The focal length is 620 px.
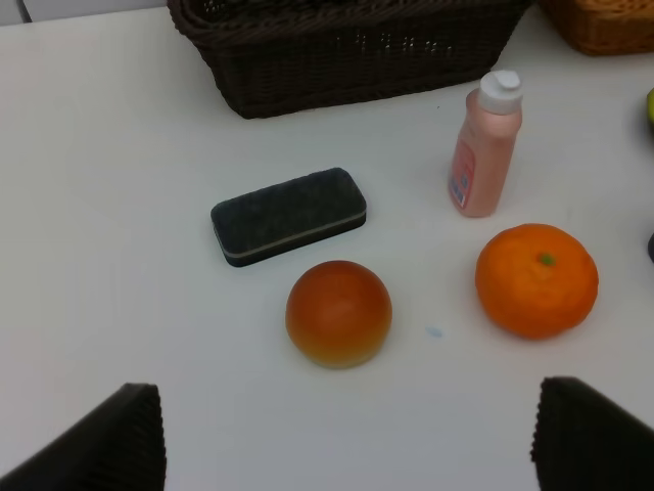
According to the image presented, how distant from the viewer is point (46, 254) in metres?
0.416

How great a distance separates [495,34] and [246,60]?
7.76 inches

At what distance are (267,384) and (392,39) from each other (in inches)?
10.63

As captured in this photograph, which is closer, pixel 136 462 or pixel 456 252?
pixel 136 462

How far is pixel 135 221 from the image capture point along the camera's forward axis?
43.7 centimetres

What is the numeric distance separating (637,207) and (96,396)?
0.386 meters

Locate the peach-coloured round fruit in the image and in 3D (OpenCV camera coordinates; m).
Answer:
(338, 312), at (0.003, 0.034, 0.338)

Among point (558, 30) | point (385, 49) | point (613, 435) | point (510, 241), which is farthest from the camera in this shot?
point (558, 30)

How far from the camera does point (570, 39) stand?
577mm

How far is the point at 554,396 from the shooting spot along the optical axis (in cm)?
11.3

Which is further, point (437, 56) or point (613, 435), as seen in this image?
point (437, 56)

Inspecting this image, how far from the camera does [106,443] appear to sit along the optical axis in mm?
96

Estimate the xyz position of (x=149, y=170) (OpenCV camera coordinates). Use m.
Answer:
(-0.138, -0.060, 0.469)

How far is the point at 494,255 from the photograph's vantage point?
0.370 m

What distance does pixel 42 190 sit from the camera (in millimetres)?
453

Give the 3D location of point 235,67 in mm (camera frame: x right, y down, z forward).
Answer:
(-69, -129, 440)

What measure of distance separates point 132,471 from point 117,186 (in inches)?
15.07

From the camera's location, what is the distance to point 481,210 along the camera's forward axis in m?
0.430
